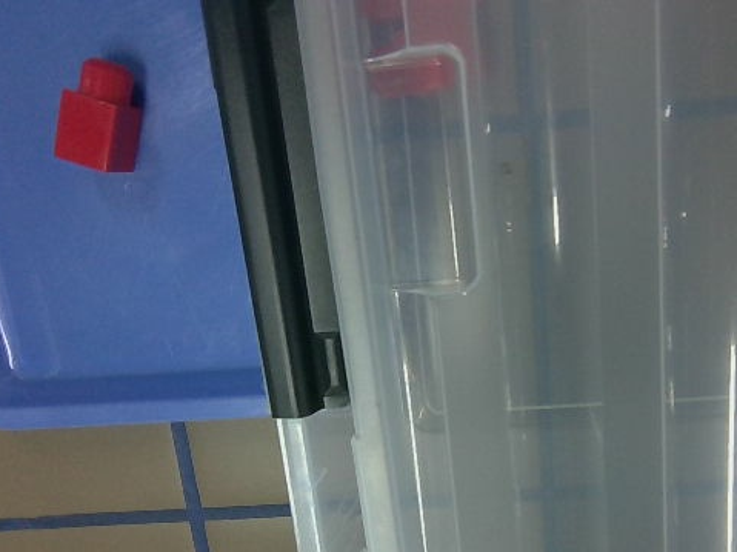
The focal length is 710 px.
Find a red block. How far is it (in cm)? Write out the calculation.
Location: (97, 128)
Opposite edges: (93, 169), (107, 61)
Size in the image = √((107 - 93)² + (169 - 61)²) = 109 px
Actual size ≈ 5.7 cm
Distance from the camera = focal length × actual size / size in the image = 710 × 5.7 / 109 = 37.1 cm
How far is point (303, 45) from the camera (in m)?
0.224
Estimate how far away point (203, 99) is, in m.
0.391
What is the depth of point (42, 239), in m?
0.418
